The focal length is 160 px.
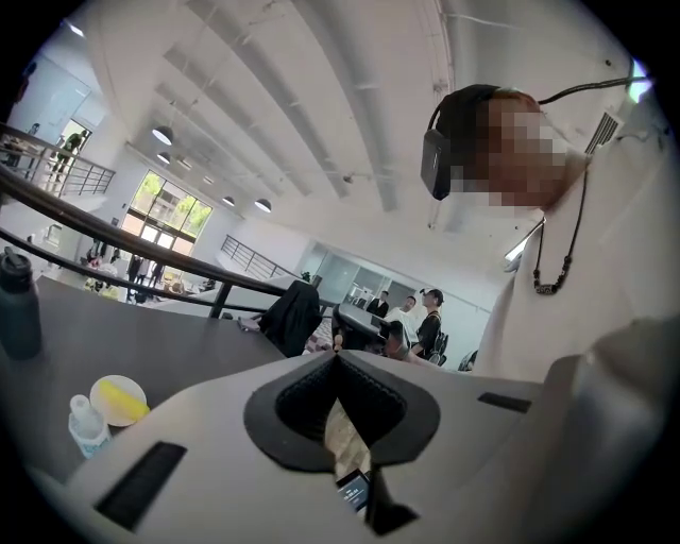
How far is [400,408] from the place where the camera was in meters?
0.054

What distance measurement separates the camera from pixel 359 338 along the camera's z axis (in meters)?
0.258

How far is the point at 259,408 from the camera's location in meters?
0.046

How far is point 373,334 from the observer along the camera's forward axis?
0.839ft

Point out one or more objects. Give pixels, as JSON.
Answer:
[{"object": "round white plate", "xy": [105, 411]}]

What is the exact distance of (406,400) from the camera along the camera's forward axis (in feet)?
0.175
